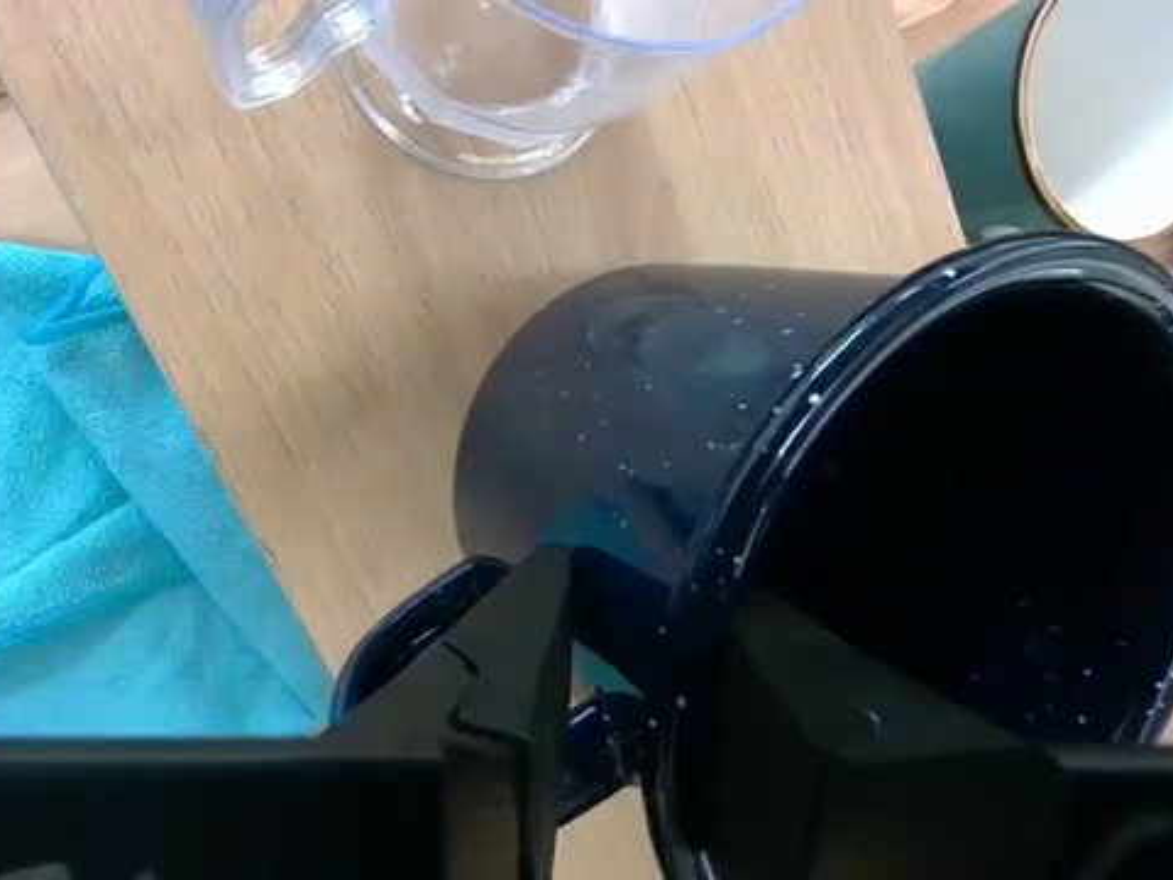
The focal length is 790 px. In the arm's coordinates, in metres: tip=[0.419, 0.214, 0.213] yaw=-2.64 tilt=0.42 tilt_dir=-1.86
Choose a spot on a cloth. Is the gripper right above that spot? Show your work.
Cloth: at (25, 587)
Where the gripper would land: (504, 512)
Error right in the image ~ -0.140 m
Error up in the image ~ -0.039 m
Image right, in the arm's axes = (cos(yaw), sin(yaw)) = (cos(-2.64), sin(-2.64)) = (-0.877, -0.481)
Image up, in the arm's axes = (-sin(yaw), cos(yaw)) = (0.481, -0.877)
Move = error right * image right + error up * image up = -0.140 * (-0.877, -0.481) + (-0.039) * (0.481, -0.877) = (0.104, 0.102) m
Goal = tip + move = (0.419, 0.214) + (0.104, 0.102) = (0.523, 0.316) m
Distance to move = sqrt(0.104**2 + 0.102**2) = 0.146 m
Lined up (within 0.02 m)? 0.146 >= 0.02, so no
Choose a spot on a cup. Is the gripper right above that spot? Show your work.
Cup: at (487, 81)
Where the gripper would land: (504, 512)
Error right in the image ~ -0.006 m
Error up in the image ~ 0.093 m
Image right, in the arm's axes = (cos(yaw), sin(yaw)) = (cos(-2.64), sin(-2.64)) = (-0.877, -0.481)
Image up, in the arm's axes = (-sin(yaw), cos(yaw)) = (0.481, -0.877)
Move = error right * image right + error up * image up = -0.006 * (-0.877, -0.481) + 0.093 * (0.481, -0.877) = (0.050, -0.079) m
Goal = tip + move = (0.419, 0.214) + (0.050, -0.079) = (0.469, 0.135) m
Distance to move = sqrt(0.050**2 + (-0.079)**2) = 0.093 m
Lined up (within 0.02 m)? 0.093 >= 0.02, so no
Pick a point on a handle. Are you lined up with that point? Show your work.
Handle: at (265, 72)
Where the gripper would land: (504, 512)
Error right in the image ~ -0.049 m
Error up in the image ~ 0.076 m
Image right, in the arm's axes = (cos(yaw), sin(yaw)) = (cos(-2.64), sin(-2.64)) = (-0.877, -0.481)
Image up, in the arm's axes = (-sin(yaw), cos(yaw)) = (0.481, -0.877)
Move = error right * image right + error up * image up = -0.049 * (-0.877, -0.481) + 0.076 * (0.481, -0.877) = (0.080, -0.043) m
Goal = tip + move = (0.419, 0.214) + (0.080, -0.043) = (0.499, 0.171) m
Distance to move = sqrt(0.080**2 + (-0.043)**2) = 0.091 m
Lined up (within 0.02 m)? 0.091 >= 0.02, so no
